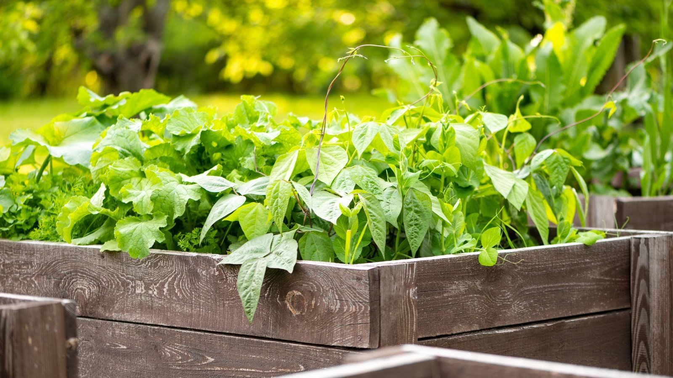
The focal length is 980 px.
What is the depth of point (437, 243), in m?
1.64
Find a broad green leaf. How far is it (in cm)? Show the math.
Location: (64, 138)
Edges: (9, 136), (97, 137)
Size in the image = √((97 − 9)² + (137 − 136)²) = 88 px
Real size ≈ 17.2 cm
Depth = focal length × real size / size in the image = 980 × 17.2 / 88 = 191.5 cm
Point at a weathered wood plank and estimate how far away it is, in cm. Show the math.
Location: (189, 352)
Edges: (80, 348), (348, 352)
Size in the image = √((348 − 80)² + (352 − 348)²) = 268 px
Real size ≈ 44.0 cm
Depth = focal length × real size / size in the image = 980 × 44.0 / 268 = 160.9 cm
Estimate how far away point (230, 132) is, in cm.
176.3
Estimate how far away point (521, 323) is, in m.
1.64
